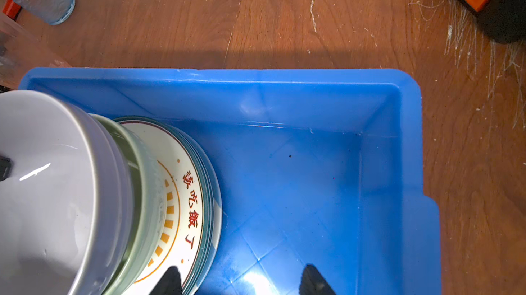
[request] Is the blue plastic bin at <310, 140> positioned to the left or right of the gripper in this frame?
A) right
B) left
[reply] A
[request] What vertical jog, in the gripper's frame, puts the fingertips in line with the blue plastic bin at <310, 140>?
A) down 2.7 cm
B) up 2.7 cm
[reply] A
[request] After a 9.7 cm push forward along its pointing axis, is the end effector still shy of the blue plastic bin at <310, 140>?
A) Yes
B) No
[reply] A
